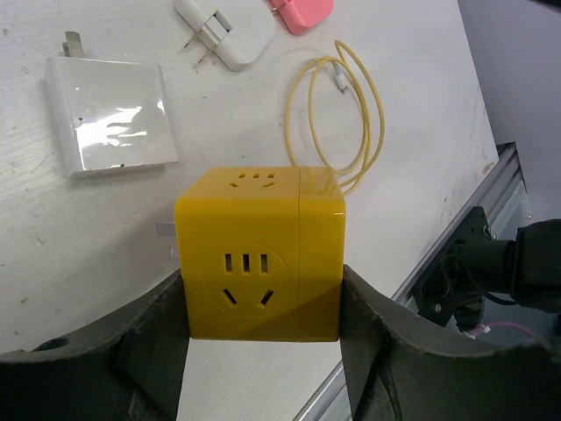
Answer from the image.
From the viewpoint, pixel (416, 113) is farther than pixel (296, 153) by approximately 5 inches.
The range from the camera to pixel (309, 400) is 11 inches.
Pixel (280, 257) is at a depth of 5 inches.
